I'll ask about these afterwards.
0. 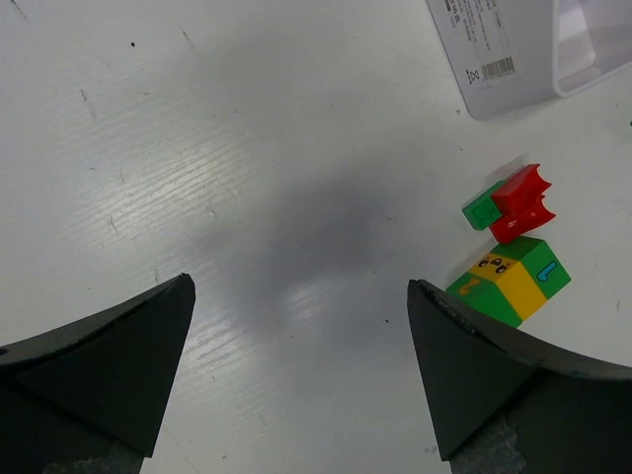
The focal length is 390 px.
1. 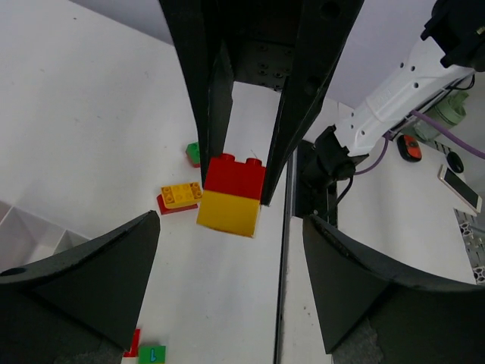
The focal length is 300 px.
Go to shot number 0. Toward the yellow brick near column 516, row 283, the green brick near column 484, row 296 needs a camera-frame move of 19 mm right, 7 mm up and 1 mm forward.
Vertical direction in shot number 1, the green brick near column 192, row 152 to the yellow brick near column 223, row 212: down.
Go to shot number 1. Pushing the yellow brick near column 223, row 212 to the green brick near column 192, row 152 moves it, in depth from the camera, farther
